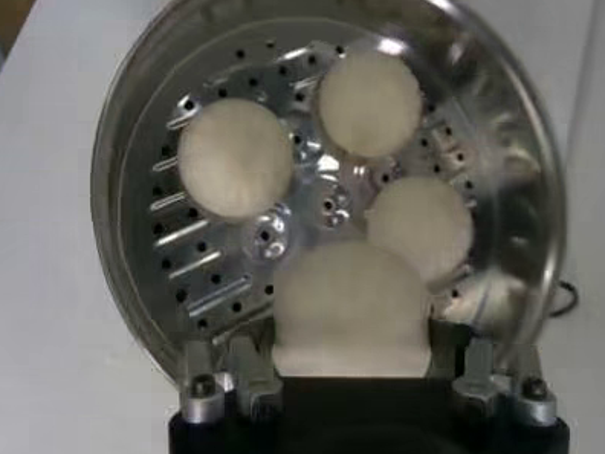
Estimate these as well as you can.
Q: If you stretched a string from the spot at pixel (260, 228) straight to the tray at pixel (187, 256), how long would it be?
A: 52 mm
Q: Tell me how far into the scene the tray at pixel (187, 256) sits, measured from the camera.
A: 335 mm
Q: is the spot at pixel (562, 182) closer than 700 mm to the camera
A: yep
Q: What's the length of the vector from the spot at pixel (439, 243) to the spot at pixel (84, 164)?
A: 328 mm
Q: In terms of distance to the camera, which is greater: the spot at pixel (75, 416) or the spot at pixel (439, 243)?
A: the spot at pixel (75, 416)
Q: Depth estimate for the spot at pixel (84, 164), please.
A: 465 mm
